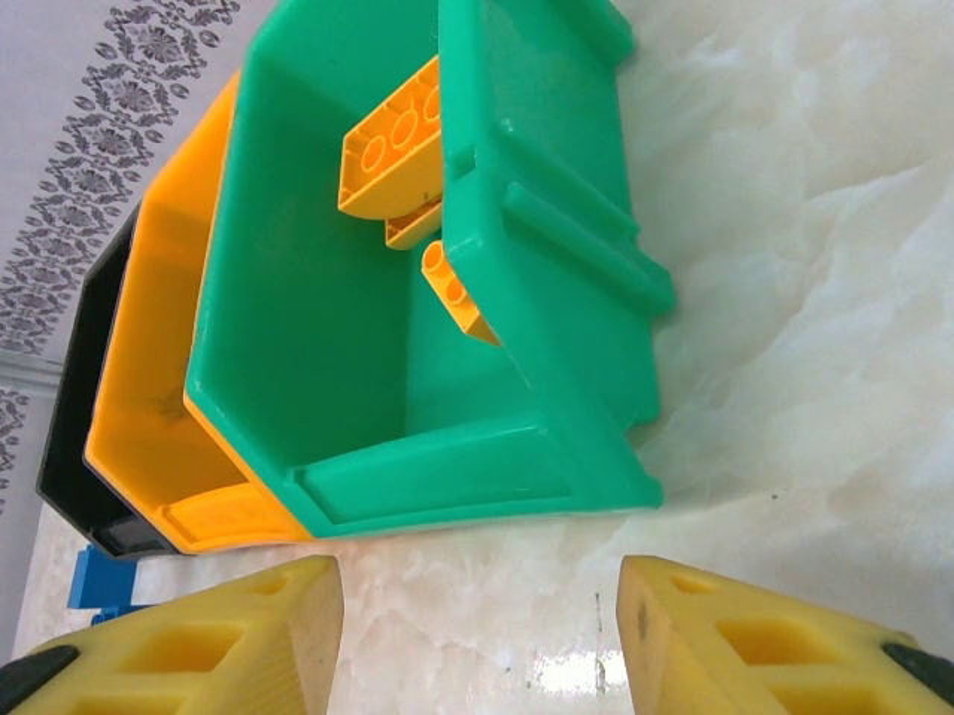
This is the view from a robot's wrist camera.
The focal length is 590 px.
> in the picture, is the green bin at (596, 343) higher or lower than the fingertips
Higher.
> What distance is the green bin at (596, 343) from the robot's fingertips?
Roughly 5.6 cm.
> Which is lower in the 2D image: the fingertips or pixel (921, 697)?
Pixel (921, 697).
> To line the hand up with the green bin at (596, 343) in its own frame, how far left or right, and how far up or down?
2.5 cm to the right, 2.2 cm up.
